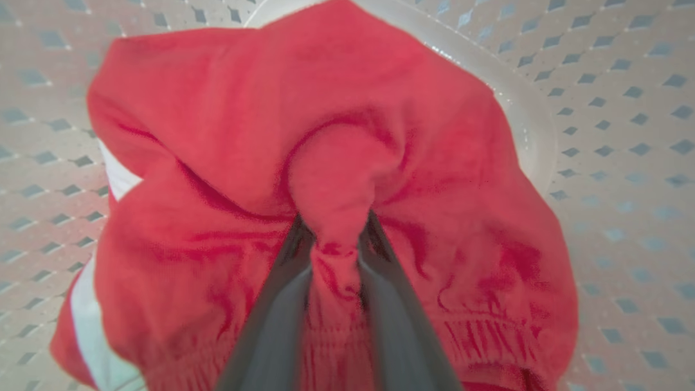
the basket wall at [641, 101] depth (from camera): 115 mm
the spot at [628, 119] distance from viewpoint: 120 mm
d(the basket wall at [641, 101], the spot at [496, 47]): 67 mm
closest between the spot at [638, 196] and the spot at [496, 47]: the spot at [638, 196]
